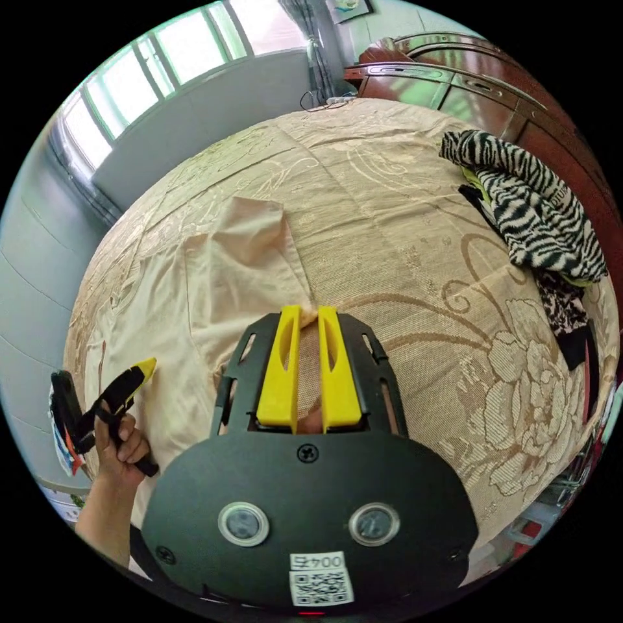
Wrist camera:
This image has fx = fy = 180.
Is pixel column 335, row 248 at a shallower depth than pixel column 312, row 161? Yes.
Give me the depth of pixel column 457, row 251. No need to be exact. 20 centimeters or so.
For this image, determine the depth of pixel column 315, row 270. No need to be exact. About 23 centimeters.
